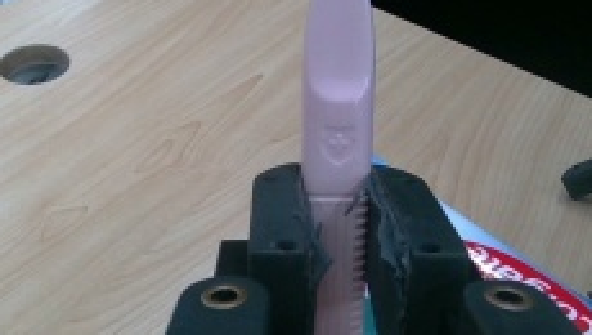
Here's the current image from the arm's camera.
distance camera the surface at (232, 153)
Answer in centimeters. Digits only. 36.6
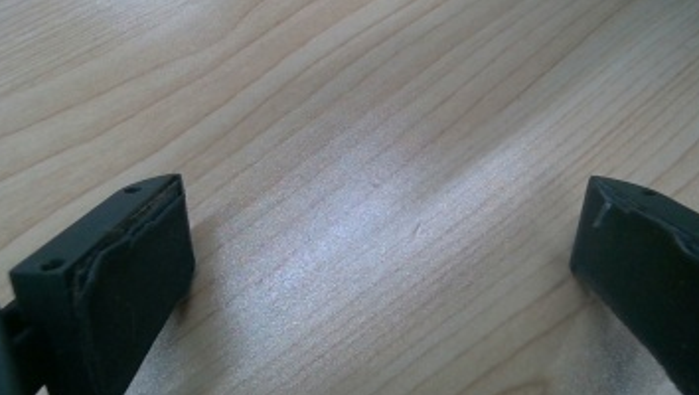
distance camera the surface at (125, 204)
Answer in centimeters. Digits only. 7.5
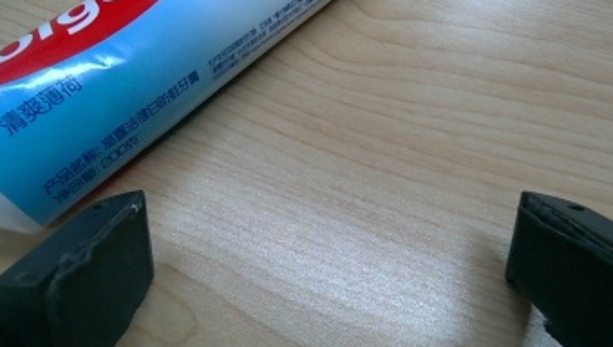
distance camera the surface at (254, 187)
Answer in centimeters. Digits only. 11.1
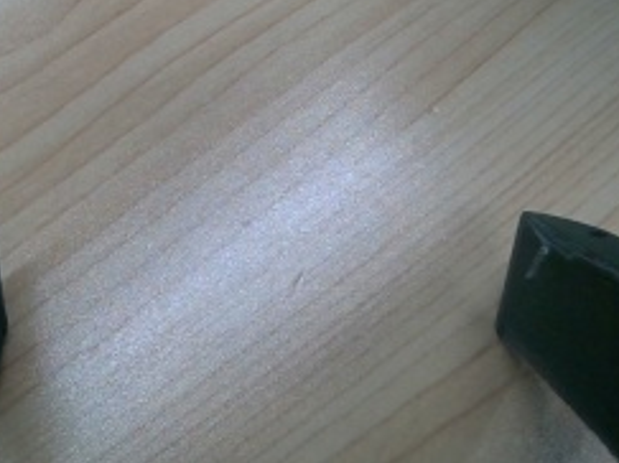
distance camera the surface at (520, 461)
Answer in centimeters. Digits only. 9.8
